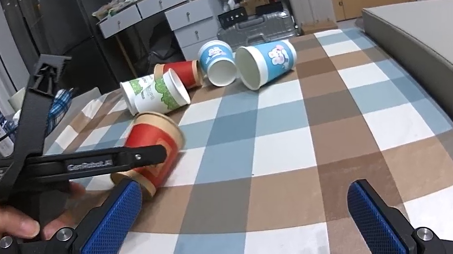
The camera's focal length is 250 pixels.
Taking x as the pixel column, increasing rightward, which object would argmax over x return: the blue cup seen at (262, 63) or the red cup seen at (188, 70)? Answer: the blue cup
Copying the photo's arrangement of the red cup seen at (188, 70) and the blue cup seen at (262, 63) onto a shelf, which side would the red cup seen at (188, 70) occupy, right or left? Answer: left
